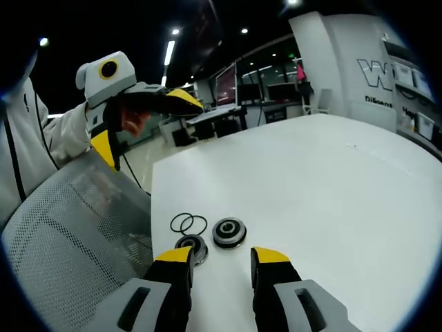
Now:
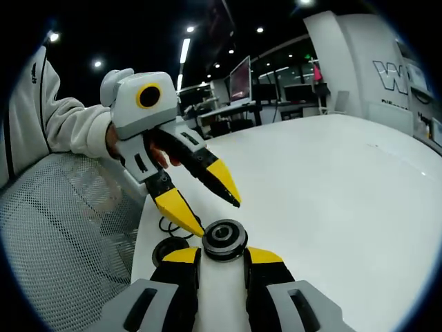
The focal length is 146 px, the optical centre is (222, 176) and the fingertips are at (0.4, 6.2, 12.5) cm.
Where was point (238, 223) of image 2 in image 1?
[239, 220]
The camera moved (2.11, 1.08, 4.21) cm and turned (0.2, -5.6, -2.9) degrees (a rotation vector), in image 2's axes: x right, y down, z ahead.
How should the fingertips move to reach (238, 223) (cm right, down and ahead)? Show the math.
In image 1: (239, 220)
Lens distortion: small
With the camera's turn undone = (239, 220) rotated by (-0.2, 5.6, 2.9) degrees = (251, 222)
Shift in x = 251 - 238 = 13 px
Pixels from centre = 251 - 222 = 29 px
Depth = (focal length * move right - pixels from centre * move ahead) / shift = (146 * 2.11 - 29 * 4.21) / 13 = (308.06 - 122.09) / 13 = 185.97 / 13 = 14.3 cm
Right of the camera: about 1.6 cm
Down from the camera: about 4.8 cm
From the fingertips = (right, down, depth) - fingertips = (1.6, 4.8, 14.3) - (0.4, 6.2, 12.5) = (1.2, -1.4, 1.8) cm
Would the fingertips close on that exact spot? no
